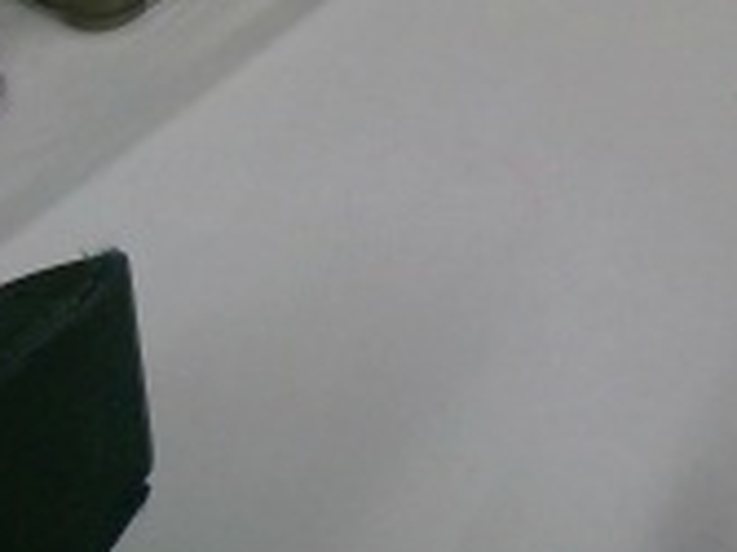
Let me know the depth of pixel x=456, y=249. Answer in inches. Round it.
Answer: 7
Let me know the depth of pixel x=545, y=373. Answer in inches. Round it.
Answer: 7
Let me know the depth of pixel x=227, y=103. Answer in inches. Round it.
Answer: 8
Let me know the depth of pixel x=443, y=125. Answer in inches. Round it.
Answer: 8
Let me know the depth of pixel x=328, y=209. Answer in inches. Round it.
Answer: 8
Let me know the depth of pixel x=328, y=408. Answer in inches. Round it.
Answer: 7
